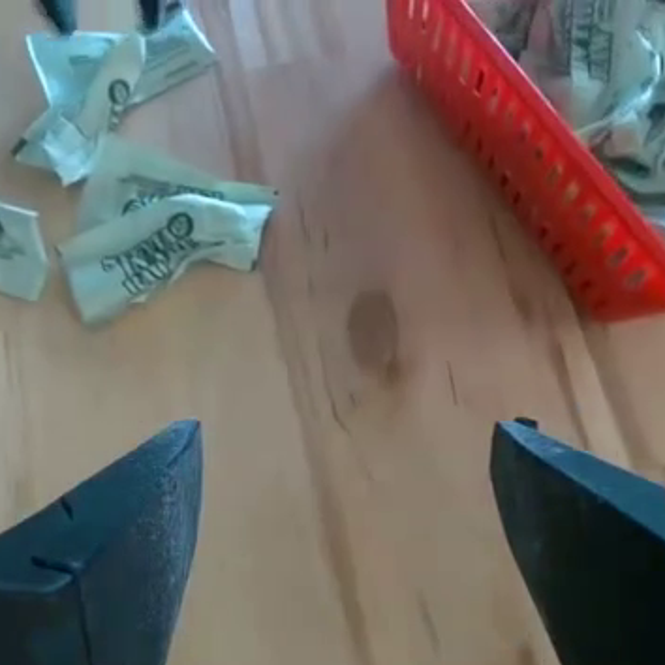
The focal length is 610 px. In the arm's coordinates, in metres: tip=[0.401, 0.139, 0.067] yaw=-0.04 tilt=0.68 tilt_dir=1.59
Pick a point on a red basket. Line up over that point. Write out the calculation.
Red basket: at (532, 171)
Going straight down, the gripper lands at: (342, 483)
Gap right in the picture: about 0.057 m
Gap up in the picture: about 0.085 m
Picture right, in the arm's axes = (cos(yaw), sin(yaw)) = (cos(-0.04), sin(-0.04)) = (0.999, -0.040)
Picture up, in the arm's axes = (-sin(yaw), cos(yaw)) = (0.040, 0.999)
Move = gap right * picture right + gap up * picture up = 0.057 * (0.999, -0.040) + 0.085 * (0.040, 0.999) = (0.060, 0.083) m
Target = tip + move = (0.401, 0.139) + (0.060, 0.083) = (0.461, 0.222) m
Length of the move = sqrt(0.060^2 + 0.083^2) = 0.102 m
Already lined up (within 0.02 m)? 0.102 >= 0.02, so no
